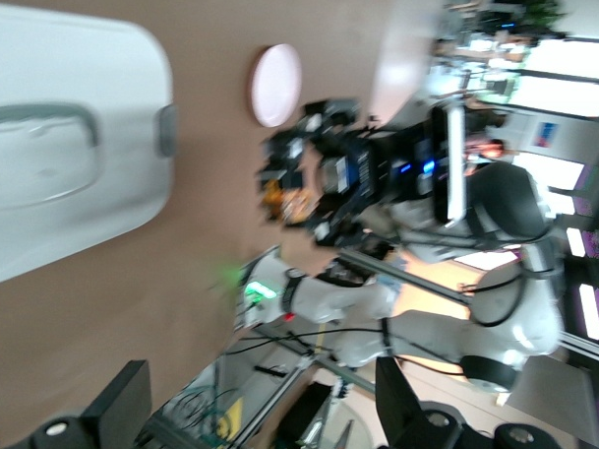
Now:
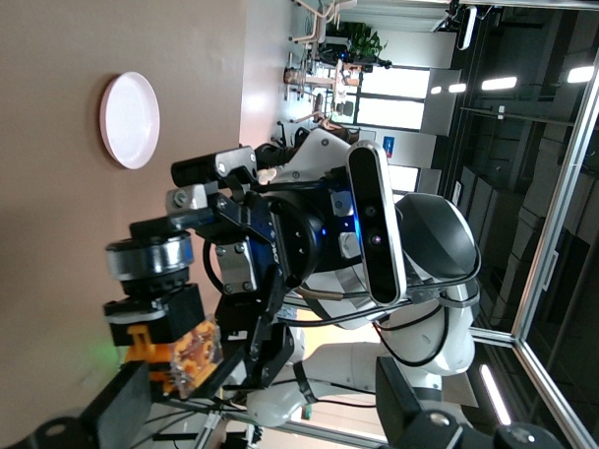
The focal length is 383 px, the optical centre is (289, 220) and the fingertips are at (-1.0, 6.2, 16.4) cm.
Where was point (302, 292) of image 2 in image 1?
[384, 216]
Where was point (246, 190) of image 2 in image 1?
[348, 129]
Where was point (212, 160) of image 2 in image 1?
[324, 104]
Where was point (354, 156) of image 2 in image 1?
[434, 112]
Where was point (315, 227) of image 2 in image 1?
[397, 165]
